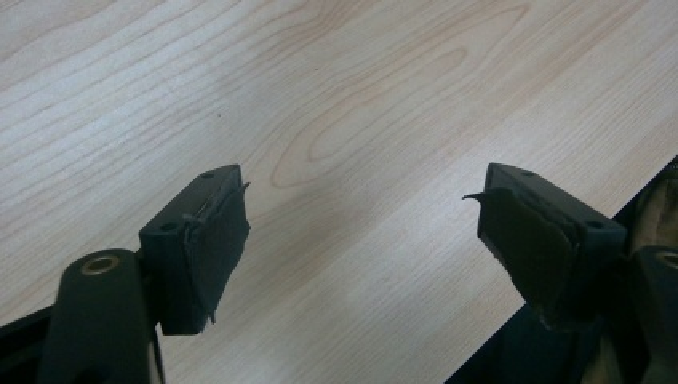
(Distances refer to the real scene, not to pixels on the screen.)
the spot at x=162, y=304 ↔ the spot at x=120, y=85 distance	5.0in
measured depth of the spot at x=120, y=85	6.2in
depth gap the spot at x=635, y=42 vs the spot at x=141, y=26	1.9in
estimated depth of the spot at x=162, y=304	3.0in
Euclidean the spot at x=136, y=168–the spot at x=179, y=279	4.1in
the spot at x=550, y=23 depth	7.9in
